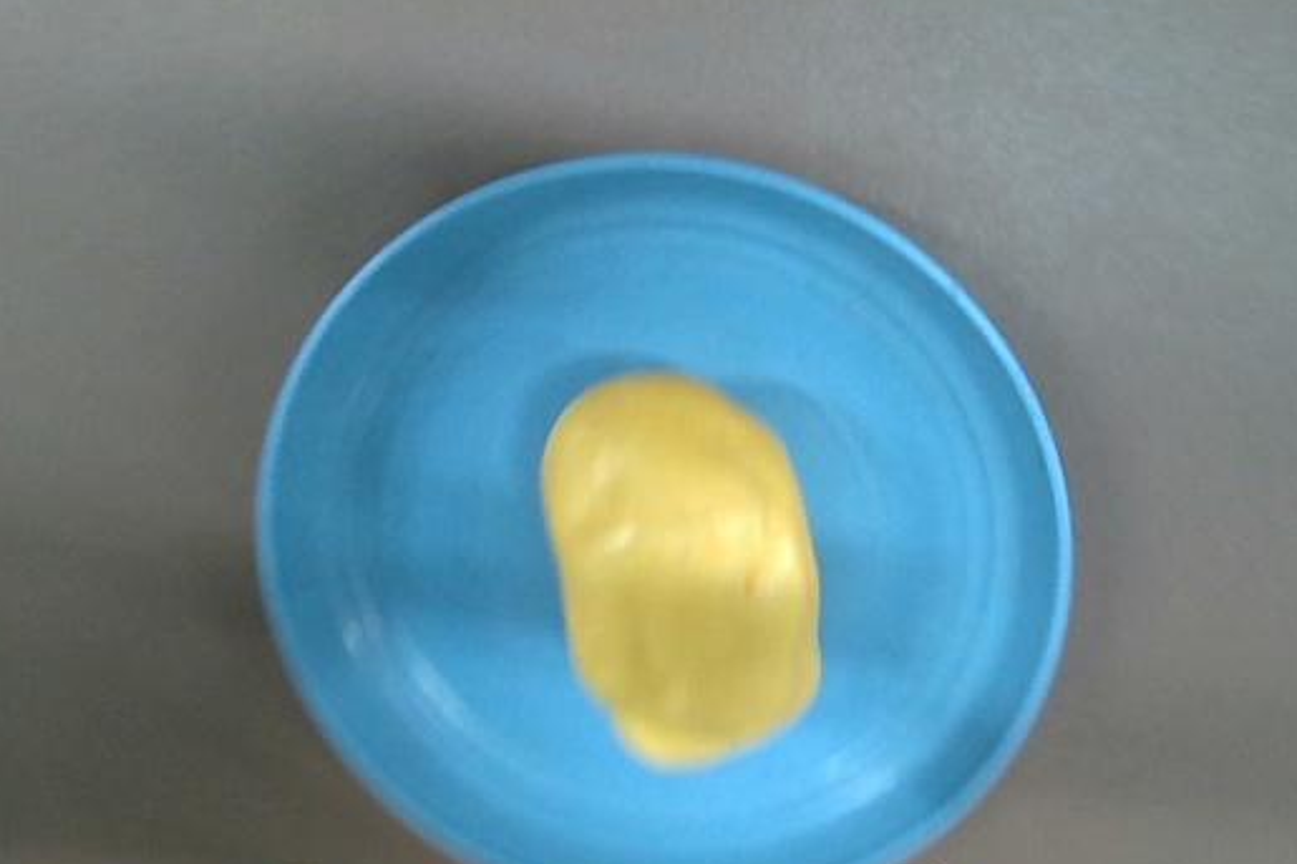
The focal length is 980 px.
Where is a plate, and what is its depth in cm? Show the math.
Position in the image: (389, 537)
Opposite edges: (255, 539), (1071, 539)
Apparent size = 1071 - 255 = 816 px
Real size ~ 19.5 cm
Distance = focal length * real size / apparent size = 980 * 19.5 / 816 = 23.4 cm
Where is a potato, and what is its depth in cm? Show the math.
Position in the image: (681, 568)
Opposite edges: (647, 374), (724, 757)
Apparent size = sqrt((724 - 647)**2 + (757 - 374)**2) = 391 px
Real size ~ 8.8 cm
Distance = focal length * real size / apparent size = 980 * 8.8 / 391 = 22.1 cm
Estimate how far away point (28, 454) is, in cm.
26.8
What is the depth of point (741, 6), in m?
0.21
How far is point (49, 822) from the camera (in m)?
0.31
